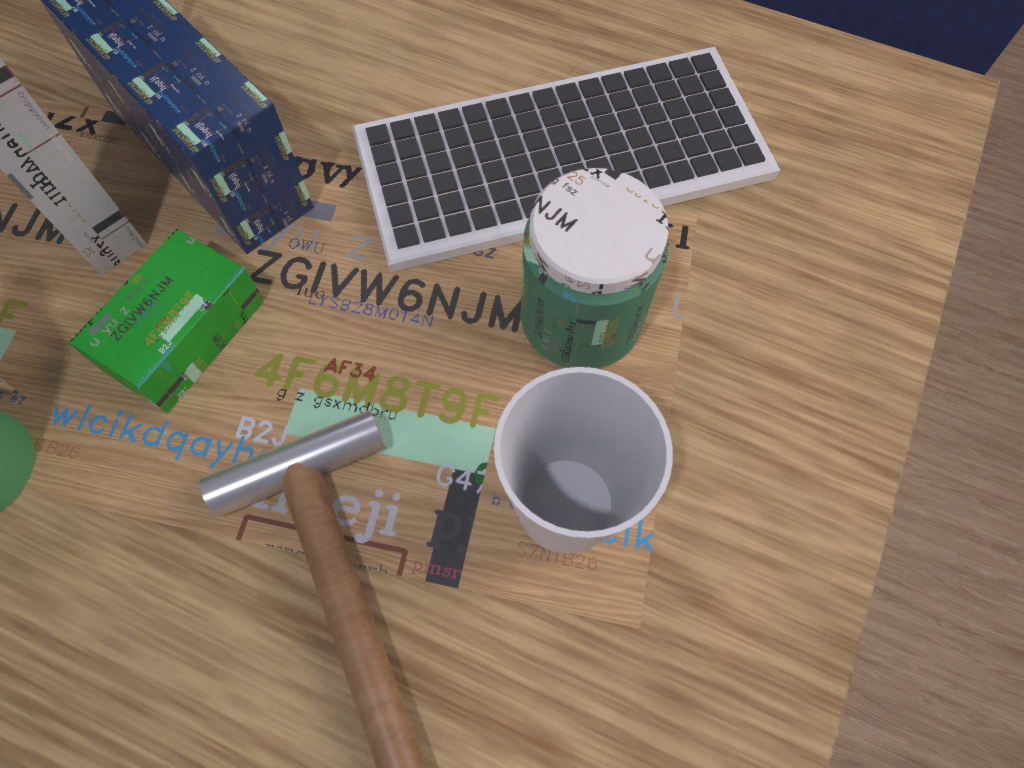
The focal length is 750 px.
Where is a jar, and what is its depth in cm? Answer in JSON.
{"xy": [591, 266], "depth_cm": 41.0}
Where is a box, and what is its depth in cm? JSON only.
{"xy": [170, 320], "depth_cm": 47.4}
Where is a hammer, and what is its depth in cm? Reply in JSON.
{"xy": [330, 567], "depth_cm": 43.4}
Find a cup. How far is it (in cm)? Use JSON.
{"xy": [581, 457], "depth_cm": 47.4}
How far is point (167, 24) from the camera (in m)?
0.488
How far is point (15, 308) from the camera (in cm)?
52.7
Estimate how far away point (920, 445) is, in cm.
148.9
